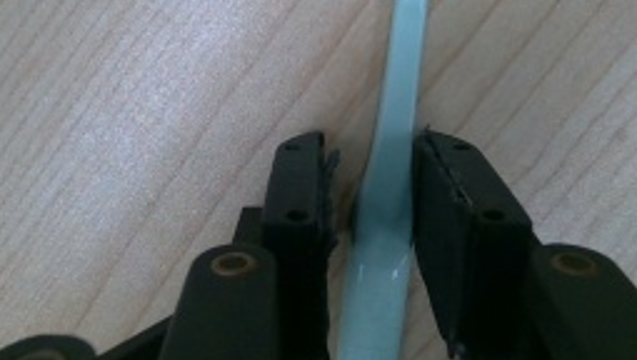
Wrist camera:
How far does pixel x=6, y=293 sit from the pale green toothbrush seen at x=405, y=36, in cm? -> 10.0
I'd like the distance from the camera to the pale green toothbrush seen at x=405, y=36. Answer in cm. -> 10.0
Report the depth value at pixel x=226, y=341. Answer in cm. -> 5.8
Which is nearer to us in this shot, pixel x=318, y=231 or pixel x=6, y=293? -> pixel x=318, y=231
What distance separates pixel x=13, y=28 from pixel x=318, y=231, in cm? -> 7.6
